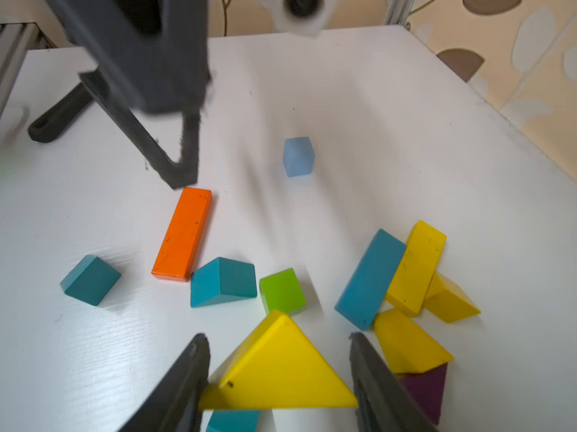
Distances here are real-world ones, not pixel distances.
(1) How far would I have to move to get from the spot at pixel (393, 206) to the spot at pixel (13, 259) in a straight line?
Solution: 38.1 centimetres
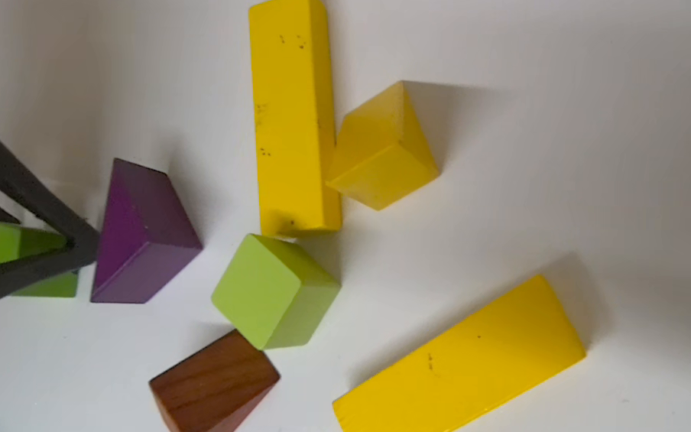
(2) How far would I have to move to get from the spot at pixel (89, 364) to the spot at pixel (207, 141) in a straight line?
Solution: 11.8 centimetres
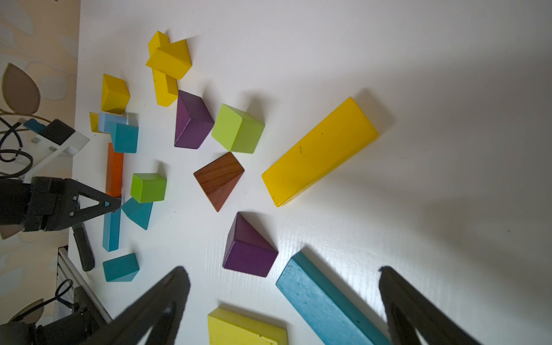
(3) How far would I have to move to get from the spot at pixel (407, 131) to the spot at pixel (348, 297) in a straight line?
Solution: 11.6 centimetres
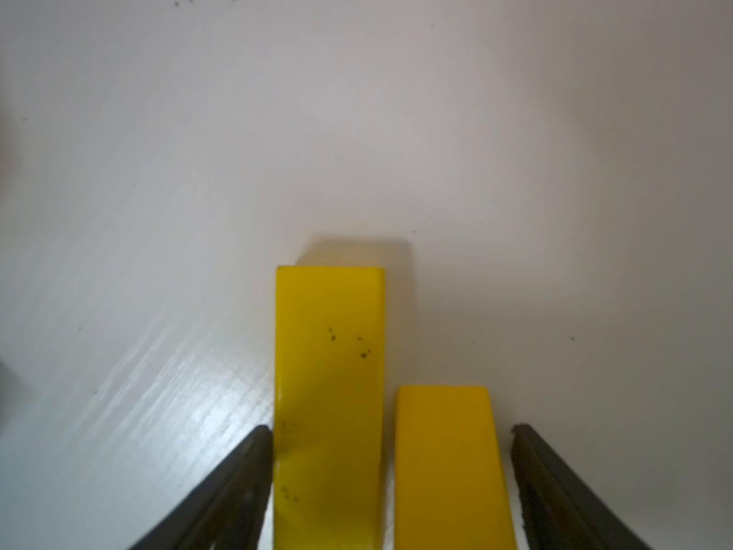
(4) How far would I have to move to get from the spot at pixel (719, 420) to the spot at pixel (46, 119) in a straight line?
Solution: 23.8 centimetres
